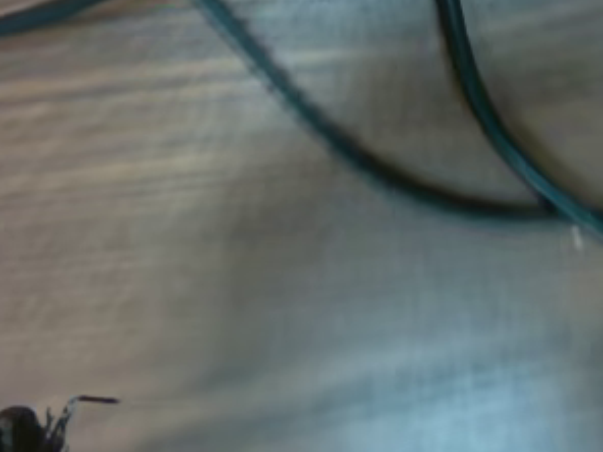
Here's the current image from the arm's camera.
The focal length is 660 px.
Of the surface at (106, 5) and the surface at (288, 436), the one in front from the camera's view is the surface at (106, 5).
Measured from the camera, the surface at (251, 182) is 0.16 metres away.
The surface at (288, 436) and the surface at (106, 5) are 0.11 metres apart.
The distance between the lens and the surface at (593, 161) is 0.14 metres.
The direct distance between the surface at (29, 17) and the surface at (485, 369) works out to 0.14 metres.
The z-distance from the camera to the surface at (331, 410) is 0.17 metres.
